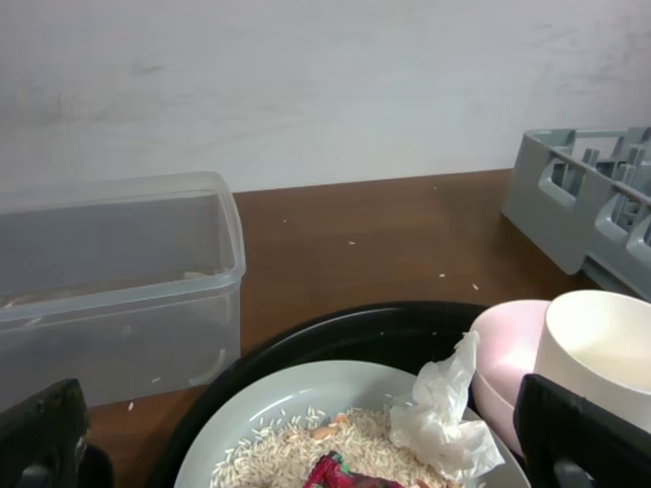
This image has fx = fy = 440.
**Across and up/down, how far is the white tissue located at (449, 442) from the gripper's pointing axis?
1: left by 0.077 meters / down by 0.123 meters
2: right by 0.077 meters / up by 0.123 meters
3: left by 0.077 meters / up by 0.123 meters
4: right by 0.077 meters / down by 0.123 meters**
4

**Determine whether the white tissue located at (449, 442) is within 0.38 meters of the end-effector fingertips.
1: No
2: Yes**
2

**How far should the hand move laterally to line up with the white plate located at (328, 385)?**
right by 0.017 meters

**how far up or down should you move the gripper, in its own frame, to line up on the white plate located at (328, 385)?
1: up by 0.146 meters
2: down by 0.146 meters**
2

